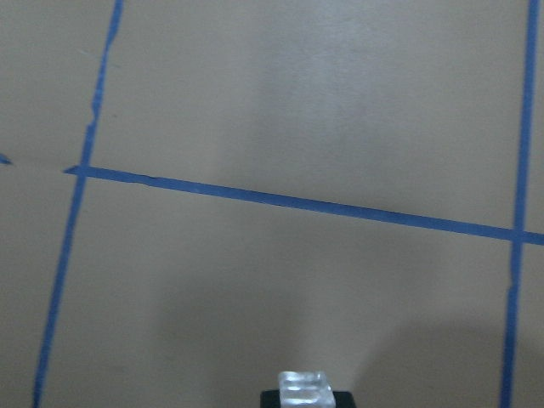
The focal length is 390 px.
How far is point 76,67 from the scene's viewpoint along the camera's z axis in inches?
15.44

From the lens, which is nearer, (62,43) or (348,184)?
(348,184)

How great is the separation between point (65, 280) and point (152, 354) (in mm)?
107

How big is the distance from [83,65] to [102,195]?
0.134 meters

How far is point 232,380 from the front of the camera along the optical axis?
348 mm

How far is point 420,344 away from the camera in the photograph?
342 mm

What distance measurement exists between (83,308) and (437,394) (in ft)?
1.063

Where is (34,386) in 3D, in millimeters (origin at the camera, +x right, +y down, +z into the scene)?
(-218, 168, 357)

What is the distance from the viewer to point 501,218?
1.152ft

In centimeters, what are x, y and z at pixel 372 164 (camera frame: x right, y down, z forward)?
(9.2, -3.5, 36.4)

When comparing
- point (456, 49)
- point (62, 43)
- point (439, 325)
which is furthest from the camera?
point (62, 43)

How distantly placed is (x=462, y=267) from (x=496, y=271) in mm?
29

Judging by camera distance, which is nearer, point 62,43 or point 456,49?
point 456,49

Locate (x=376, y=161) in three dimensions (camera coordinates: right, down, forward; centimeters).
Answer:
(9.6, -3.9, 36.4)

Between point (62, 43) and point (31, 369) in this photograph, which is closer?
point (31, 369)

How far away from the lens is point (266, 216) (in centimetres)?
36.4

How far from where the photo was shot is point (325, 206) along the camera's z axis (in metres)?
0.361

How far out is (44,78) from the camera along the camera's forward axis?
393 millimetres

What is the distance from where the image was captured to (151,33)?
39.2 cm

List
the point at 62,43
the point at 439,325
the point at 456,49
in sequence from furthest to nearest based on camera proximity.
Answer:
the point at 62,43 → the point at 456,49 → the point at 439,325

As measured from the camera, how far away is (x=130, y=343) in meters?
0.357

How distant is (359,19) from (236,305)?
0.297 metres

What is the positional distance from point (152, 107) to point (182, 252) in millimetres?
144
